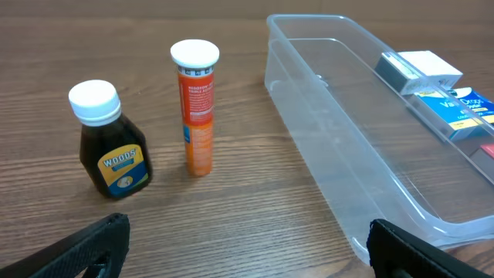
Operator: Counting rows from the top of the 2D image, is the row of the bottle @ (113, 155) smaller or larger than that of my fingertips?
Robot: smaller
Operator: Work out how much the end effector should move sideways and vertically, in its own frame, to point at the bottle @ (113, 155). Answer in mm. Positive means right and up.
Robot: (-106, -26)
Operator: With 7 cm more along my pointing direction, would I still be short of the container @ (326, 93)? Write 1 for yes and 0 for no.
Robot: 1
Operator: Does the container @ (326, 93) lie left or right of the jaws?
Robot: right
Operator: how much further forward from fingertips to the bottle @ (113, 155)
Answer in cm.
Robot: 10.1
